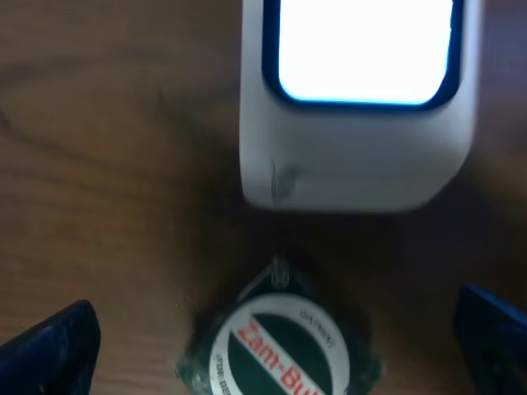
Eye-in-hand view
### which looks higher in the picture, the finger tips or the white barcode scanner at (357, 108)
The white barcode scanner at (357, 108).

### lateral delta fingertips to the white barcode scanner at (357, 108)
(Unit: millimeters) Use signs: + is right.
31

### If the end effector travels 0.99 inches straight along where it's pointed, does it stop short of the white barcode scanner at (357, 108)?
Yes.

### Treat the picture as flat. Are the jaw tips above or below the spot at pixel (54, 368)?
Above.

